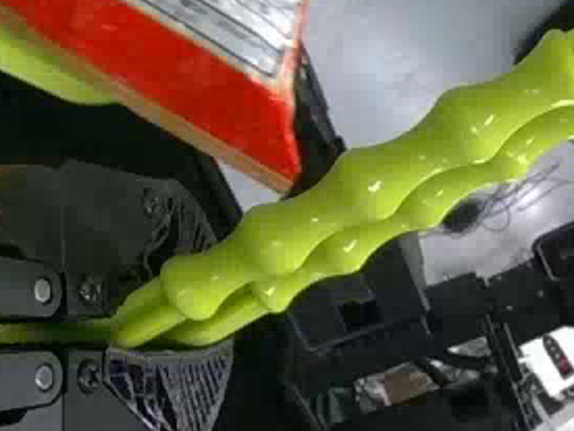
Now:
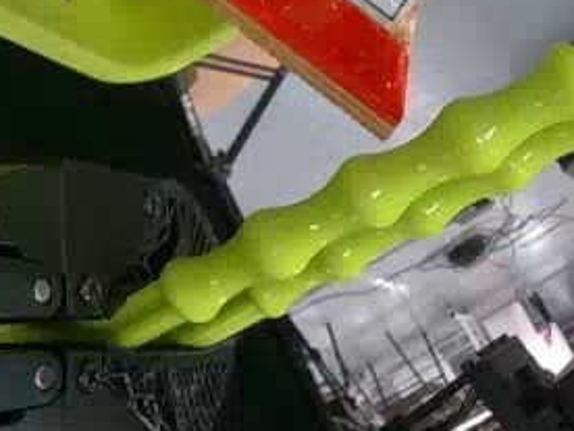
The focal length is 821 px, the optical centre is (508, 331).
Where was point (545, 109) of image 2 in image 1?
moved
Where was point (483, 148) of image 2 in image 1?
moved
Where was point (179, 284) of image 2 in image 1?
moved
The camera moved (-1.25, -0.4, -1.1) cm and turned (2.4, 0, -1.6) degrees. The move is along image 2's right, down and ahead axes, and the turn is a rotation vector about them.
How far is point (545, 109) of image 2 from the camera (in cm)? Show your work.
Same point in image 1: it moved, so can't triangulate
Depth: about 15.2 cm
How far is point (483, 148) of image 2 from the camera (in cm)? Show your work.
Same point in image 1: it moved, so can't triangulate
Depth: about 15.2 cm
